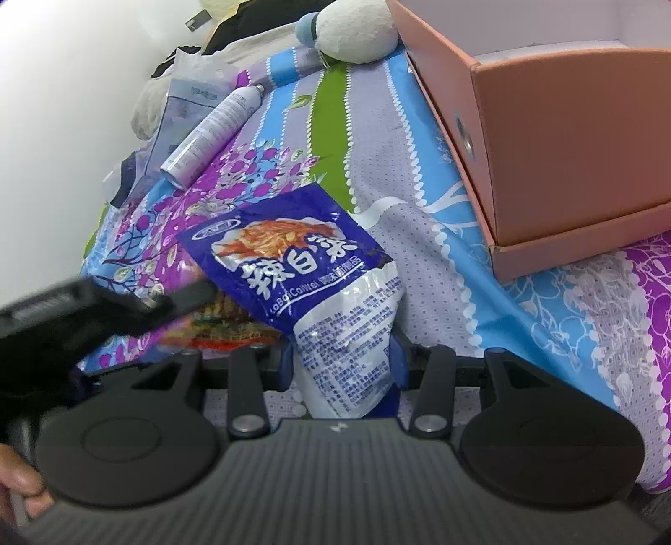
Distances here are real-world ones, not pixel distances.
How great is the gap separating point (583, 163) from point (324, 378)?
13.5 cm

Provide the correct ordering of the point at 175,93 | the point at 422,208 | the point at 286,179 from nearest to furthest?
the point at 422,208 → the point at 286,179 → the point at 175,93

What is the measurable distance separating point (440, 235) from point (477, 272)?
3.3 centimetres

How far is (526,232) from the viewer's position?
0.12 m

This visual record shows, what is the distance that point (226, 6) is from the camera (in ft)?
4.24

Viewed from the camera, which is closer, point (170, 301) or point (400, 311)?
point (170, 301)

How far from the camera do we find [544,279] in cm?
14.1

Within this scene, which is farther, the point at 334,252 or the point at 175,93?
the point at 175,93

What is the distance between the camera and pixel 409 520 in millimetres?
33

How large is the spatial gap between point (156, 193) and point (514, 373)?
509 millimetres

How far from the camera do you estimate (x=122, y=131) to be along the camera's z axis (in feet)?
3.95

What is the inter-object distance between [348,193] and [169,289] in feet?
0.68

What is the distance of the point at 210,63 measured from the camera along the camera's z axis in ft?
1.43

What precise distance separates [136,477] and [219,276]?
0.10 meters

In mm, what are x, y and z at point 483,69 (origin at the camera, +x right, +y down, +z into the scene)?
(41, -54, 70)

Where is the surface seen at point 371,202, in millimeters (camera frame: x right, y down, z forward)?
(22, -43, 227)

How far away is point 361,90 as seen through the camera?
352 millimetres

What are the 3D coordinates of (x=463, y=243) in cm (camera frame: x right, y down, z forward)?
(7.0, -0.9, 17.0)

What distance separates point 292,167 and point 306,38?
0.27m

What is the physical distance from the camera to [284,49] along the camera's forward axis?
1.634 feet

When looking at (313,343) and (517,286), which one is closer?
(313,343)

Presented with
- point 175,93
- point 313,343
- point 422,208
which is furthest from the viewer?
point 175,93

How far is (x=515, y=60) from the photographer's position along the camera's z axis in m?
0.07
